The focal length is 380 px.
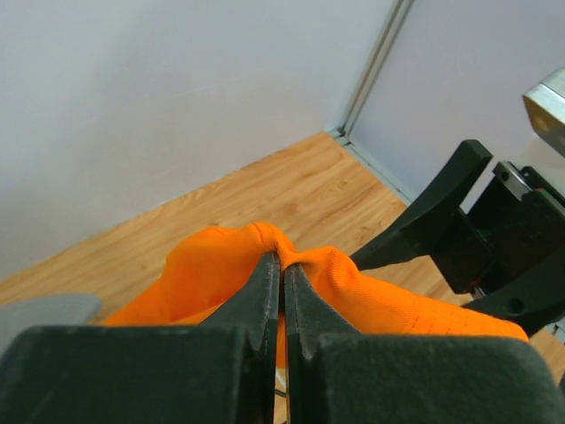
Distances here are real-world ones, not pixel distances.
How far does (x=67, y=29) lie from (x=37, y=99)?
0.277 feet

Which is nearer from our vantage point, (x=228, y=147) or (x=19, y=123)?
(x=19, y=123)

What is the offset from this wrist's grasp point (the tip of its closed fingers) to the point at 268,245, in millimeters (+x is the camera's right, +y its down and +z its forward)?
(-5, -7, -3)

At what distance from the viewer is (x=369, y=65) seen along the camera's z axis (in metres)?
0.864

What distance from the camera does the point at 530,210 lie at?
0.711 feet

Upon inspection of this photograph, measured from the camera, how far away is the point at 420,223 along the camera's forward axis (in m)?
0.262

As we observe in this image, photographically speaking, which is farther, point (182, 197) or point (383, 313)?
point (182, 197)

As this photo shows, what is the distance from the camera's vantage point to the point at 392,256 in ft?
0.912

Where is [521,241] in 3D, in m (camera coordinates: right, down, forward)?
(0.140, 0.017, 0.221)

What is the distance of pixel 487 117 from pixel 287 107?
1.302 ft

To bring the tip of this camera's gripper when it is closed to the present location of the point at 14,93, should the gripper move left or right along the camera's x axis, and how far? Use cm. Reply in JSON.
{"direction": "left", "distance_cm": 27.9}

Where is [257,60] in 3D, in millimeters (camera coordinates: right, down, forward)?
(-40, -242, 612)

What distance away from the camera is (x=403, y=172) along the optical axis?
948 mm

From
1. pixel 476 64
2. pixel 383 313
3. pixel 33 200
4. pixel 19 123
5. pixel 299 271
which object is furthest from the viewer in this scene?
pixel 476 64

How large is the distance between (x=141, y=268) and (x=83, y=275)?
88 millimetres

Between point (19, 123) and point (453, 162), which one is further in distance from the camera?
point (19, 123)

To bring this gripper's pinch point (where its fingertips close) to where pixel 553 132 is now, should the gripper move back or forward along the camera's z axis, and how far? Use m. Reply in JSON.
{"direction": "forward", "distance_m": 0.047}

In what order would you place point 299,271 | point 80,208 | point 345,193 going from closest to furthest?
1. point 299,271
2. point 80,208
3. point 345,193

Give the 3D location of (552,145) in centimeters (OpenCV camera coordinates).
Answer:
(14.8, -3.7, 20.6)

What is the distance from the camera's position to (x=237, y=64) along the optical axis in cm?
58.7

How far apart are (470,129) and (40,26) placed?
74.9 centimetres

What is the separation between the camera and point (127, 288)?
0.604 meters

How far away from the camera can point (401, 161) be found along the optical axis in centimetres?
94.0

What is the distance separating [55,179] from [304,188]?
0.472 metres

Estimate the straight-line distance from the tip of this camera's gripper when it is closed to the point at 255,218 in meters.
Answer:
0.598

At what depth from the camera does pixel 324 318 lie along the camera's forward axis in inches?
3.34

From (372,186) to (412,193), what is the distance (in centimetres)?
14.1
